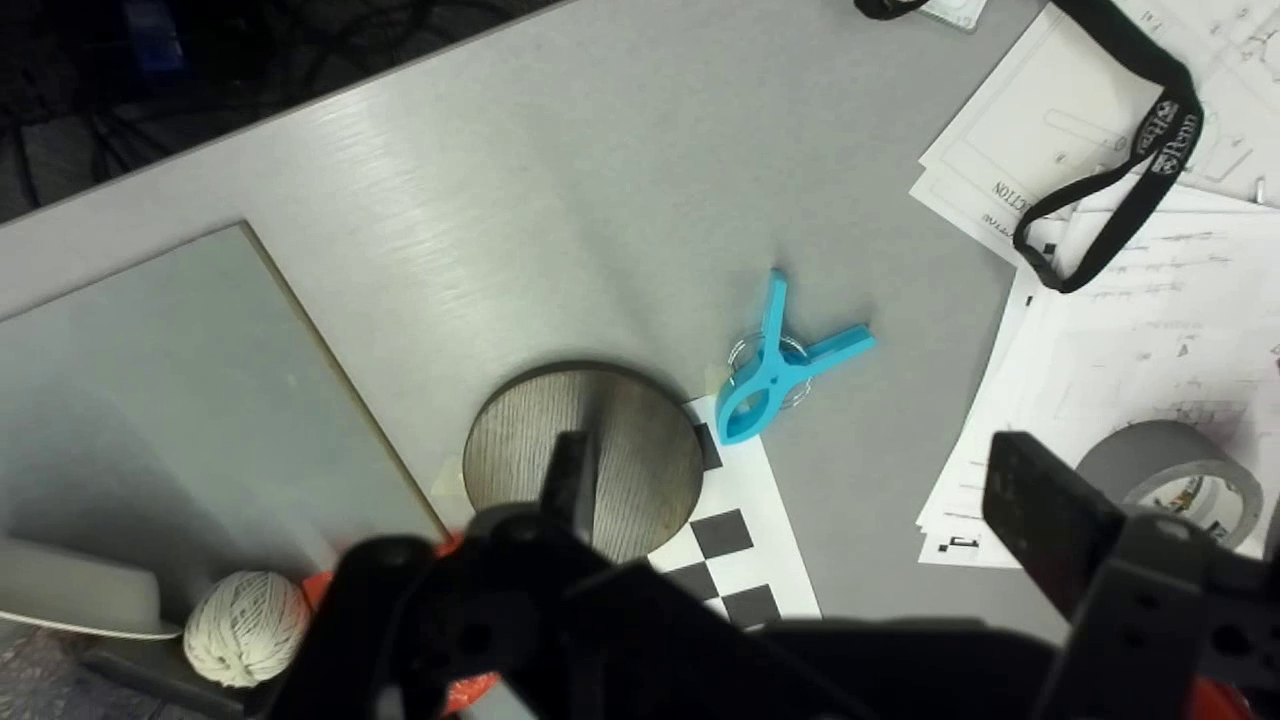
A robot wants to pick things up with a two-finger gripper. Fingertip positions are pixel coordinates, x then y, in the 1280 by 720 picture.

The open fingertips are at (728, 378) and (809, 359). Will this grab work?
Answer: No

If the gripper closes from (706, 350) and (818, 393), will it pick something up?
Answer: Yes

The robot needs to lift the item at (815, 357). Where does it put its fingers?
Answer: [[736, 349], [801, 388]]

